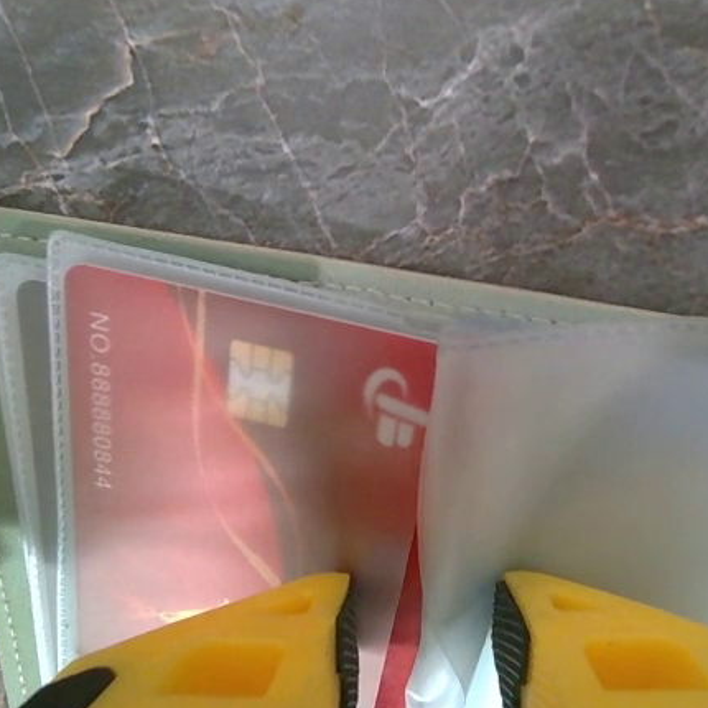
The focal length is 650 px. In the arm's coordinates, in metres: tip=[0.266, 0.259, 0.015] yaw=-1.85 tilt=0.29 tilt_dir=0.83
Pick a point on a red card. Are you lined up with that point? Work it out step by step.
Red card: at (213, 442)
Going straight down, the gripper lands at: (435, 595)
Error right in the image ≈ -0.032 m
Error up in the image ≈ 0.023 m
Image right, in the arm's axes = (cos(yaw), sin(yaw)) = (cos(-1.85), sin(-1.85)) = (-0.276, -0.961)
Image up, in the arm's axes = (-sin(yaw), cos(yaw)) = (0.961, -0.276)
Move = error right × image right + error up × image up = -0.032 × (-0.276, -0.961) + 0.023 × (0.961, -0.276) = (0.031, 0.024) m
New position = tip + move = (0.266, 0.259) + (0.031, 0.024) = (0.297, 0.283) m
Distance to move = √(0.031² + 0.024²) = 0.039 m
Lined up (within 0.02 m)? 0.039 ≥ 0.02, so no
